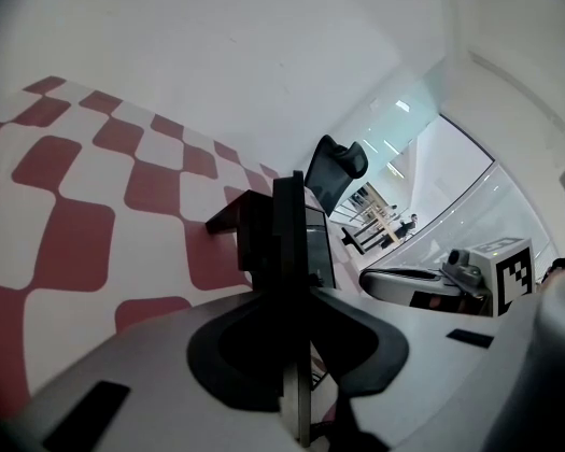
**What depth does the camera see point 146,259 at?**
Looks like 0.13m.

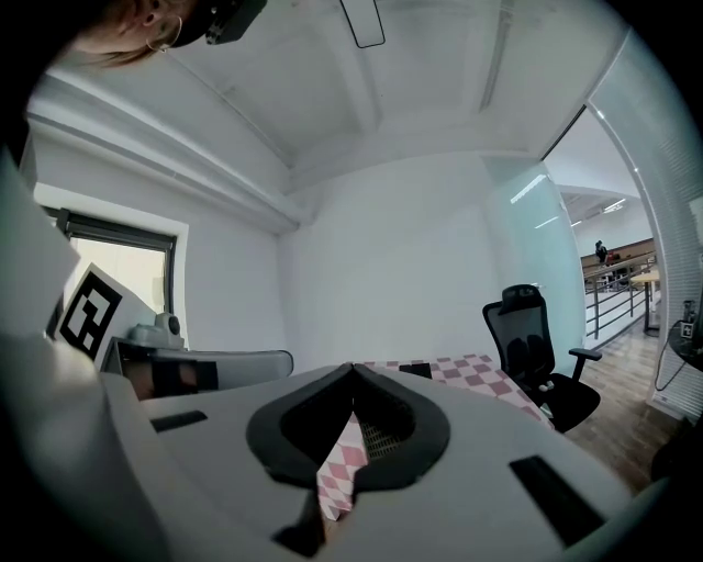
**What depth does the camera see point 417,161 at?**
Looks like 1.46m.

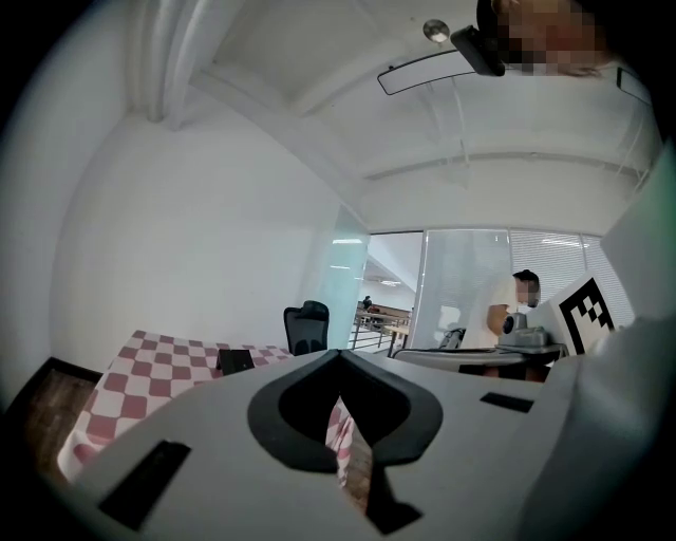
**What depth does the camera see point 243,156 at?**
Looks like 1.12m.

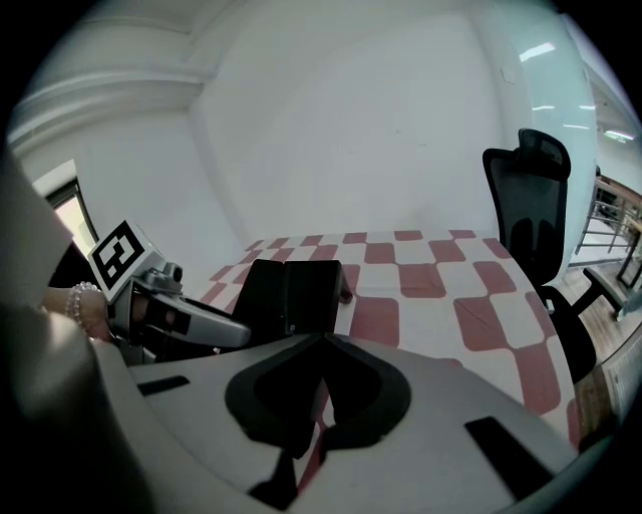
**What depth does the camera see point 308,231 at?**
Looks like 1.16m.

